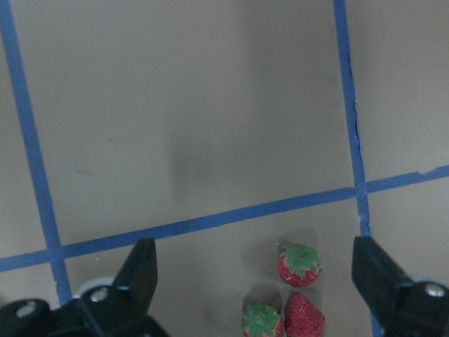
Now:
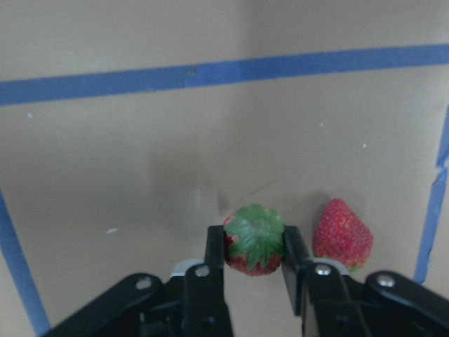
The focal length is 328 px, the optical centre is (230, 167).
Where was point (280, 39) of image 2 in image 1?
[242, 198]
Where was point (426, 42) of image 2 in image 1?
[331, 188]
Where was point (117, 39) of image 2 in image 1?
[149, 211]
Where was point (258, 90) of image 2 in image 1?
[233, 228]
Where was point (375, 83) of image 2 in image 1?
[305, 215]
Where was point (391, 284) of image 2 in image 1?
on the gripper
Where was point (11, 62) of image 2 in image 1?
[90, 230]
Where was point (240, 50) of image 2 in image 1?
[219, 207]
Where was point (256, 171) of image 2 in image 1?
[239, 279]
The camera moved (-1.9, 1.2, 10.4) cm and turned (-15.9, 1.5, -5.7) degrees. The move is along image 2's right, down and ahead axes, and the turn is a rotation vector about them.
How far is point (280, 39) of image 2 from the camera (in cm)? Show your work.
Match in image 1: (242, 198)
Lens distortion: small
With the camera's turn undone = (242, 198) rotated by (15.9, -1.5, 5.7) degrees = (235, 107)
Disparity in y = 107 − 39 = 68 px
Pixels from centre = 107 − 167 = -60 px
Depth = (focal length × move down − pixels from centre × move ahead) / disparity = (328 × 1.2 − (-60) × 10.4) / 68 = (393.6 − (-624)) / 68 = 1017.6 / 68 = 15.0 cm
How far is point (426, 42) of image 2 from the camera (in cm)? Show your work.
Match in image 1: (331, 188)
Lens distortion: small
With the camera's turn undone = (331, 188) rotated by (15.9, -1.5, 5.7) degrees = (325, 106)
Disparity in x = 325 − 426 = -101 px
Pixels from centre = 325 − 230 = 95 px
Depth = (focal length × move right − pixels from centre × move ahead) / disparity = (328 × (-1.9) − 95 × 10.4) / (-101) = (-623.2 − 988) / (-101) = -1611.2 / (-101) = 16.0 cm
